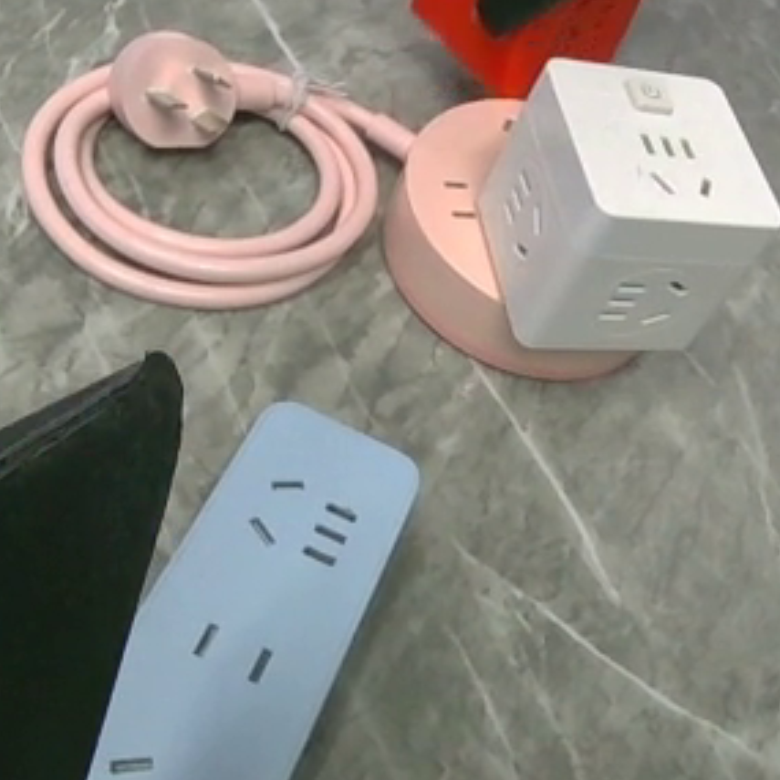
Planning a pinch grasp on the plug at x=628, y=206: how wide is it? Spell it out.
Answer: three inches
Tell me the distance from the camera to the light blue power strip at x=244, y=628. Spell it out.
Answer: nine inches
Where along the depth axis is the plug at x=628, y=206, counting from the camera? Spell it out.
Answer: eleven inches
